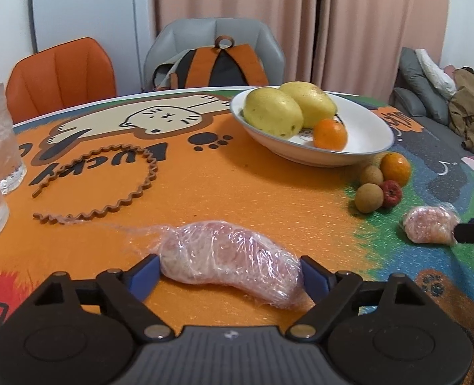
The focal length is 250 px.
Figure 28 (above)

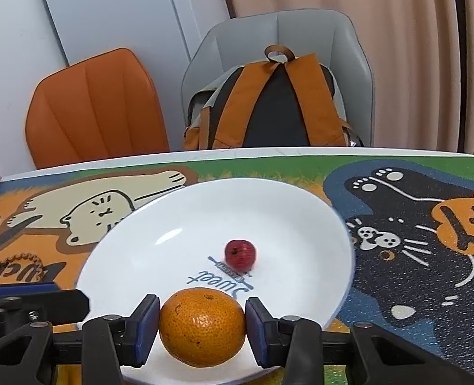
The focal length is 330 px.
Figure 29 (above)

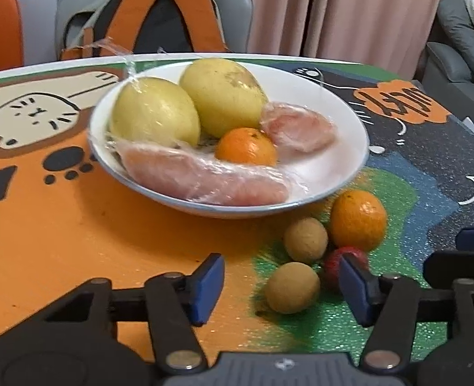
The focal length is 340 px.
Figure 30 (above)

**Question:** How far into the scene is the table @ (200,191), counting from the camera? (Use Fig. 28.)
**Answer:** 22.0 centimetres.

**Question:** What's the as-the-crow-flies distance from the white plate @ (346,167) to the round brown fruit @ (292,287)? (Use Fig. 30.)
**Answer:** 9.3 centimetres.

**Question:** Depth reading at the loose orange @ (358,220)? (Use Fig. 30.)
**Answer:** 18.2 centimetres.

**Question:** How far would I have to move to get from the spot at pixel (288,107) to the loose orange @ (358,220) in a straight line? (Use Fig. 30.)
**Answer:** 8.3 centimetres.

